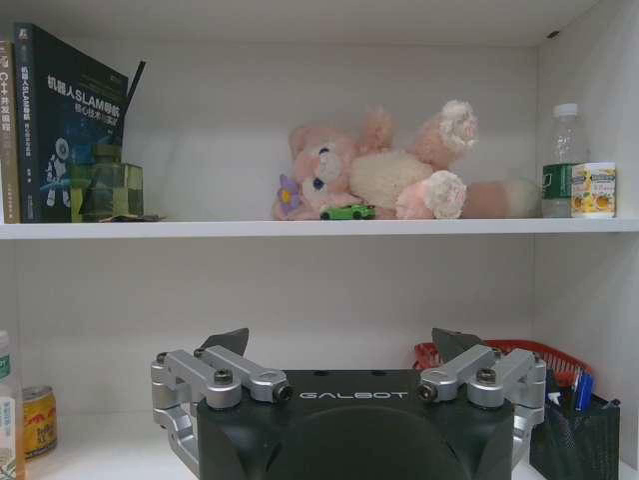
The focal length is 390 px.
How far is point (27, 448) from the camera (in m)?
0.567
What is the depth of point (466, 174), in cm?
73.6
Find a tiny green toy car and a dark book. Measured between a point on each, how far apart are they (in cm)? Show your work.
Tiny green toy car: pixel (349, 211), depth: about 55.6 cm
Dark book: pixel (70, 121), depth: about 56.8 cm
Offset in the image plane: about 42.8 cm
Depth offset = 56.8 - 55.6 = 1.2 cm
Total distance = sqrt(offset in the image plane^2 + depth offset^2) = sqrt(42.8^2 + 1.2^2) = 42.8 cm
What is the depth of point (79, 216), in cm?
57.7
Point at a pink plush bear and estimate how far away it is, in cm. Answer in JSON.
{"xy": [385, 175], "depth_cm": 60.2}
